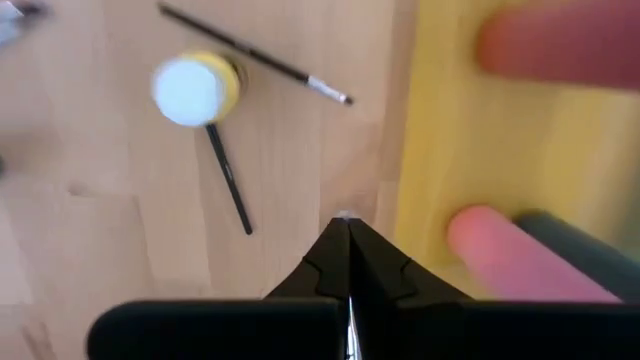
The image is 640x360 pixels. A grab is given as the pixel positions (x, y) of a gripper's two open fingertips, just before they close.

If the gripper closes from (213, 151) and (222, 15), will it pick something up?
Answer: Yes

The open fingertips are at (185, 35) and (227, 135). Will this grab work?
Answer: Yes

